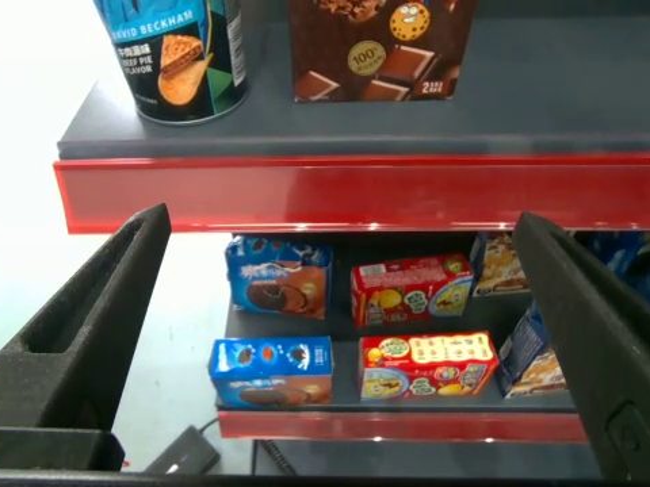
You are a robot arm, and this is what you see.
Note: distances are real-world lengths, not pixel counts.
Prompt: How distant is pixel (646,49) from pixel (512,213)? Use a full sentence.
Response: The distance separating pixel (512,213) and pixel (646,49) is roughly 154 millimeters.

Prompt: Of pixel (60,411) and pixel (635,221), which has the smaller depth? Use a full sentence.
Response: Of pixel (60,411) and pixel (635,221), the camera is closer to pixel (60,411).

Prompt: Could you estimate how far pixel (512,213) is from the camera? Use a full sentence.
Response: Pixel (512,213) sits 240 millimeters from the camera.

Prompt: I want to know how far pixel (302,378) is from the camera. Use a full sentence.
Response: Along the camera's viewing axis, pixel (302,378) is 482 millimeters out.

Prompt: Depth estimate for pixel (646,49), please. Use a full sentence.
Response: Along the camera's viewing axis, pixel (646,49) is 286 millimeters out.

